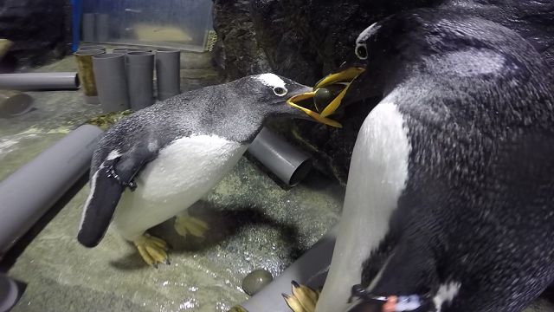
Question: I want the one farther from the camera, the gentoo penguin seen at (178,157) or the grey pvc pipe seen at (280,157).
Answer: the grey pvc pipe

Question: What's the minimum gripper opening that fits around the gentoo penguin seen at (178,157), in centimeters?
Answer: 28.3 cm

Question: Does the grey pvc pipe seen at (280,157) measure less than 20 cm from side to side? Write 1 for yes and 0 for no.
Answer: 1

